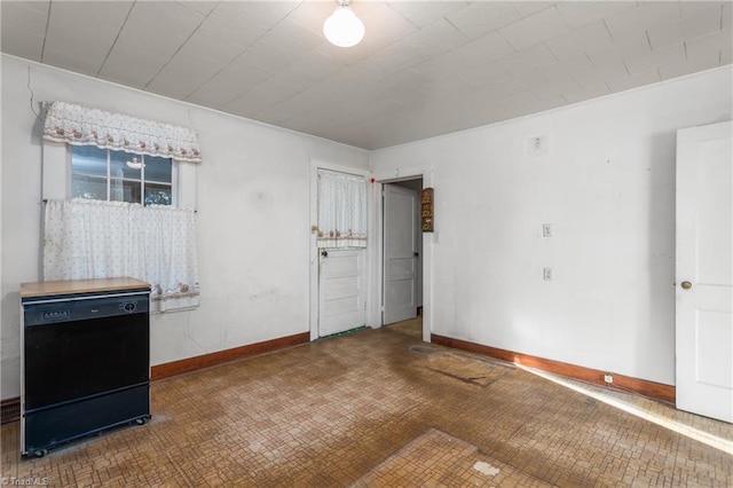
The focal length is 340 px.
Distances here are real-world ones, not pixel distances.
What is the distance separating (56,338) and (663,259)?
4.46m

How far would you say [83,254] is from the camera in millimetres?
2730

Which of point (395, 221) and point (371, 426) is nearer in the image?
point (371, 426)

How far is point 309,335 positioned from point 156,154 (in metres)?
2.65

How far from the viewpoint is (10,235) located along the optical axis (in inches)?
98.3

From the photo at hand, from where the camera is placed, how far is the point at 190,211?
3.33 meters

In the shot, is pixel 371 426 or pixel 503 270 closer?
pixel 371 426

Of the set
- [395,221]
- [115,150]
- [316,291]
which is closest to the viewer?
[115,150]

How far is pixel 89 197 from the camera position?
283cm

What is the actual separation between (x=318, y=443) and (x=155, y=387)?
1.75 m

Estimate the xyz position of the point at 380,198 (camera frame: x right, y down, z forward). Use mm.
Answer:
(217, -687, 5207)

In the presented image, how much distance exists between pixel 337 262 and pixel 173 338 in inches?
85.9

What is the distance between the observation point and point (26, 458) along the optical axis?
2035 mm

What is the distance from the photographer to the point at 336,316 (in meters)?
4.75

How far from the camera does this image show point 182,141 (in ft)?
10.7

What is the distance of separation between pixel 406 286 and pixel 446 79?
3.54 meters

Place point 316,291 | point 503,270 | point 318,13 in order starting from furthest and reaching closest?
point 316,291 > point 503,270 > point 318,13

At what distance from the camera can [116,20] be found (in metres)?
2.05

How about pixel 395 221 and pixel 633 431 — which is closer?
pixel 633 431

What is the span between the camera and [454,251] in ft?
13.8

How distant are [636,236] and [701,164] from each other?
0.68 meters

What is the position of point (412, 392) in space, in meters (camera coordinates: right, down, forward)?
(0.40, 1.28, 2.97)

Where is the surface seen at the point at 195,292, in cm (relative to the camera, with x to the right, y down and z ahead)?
(-167, 48, 335)
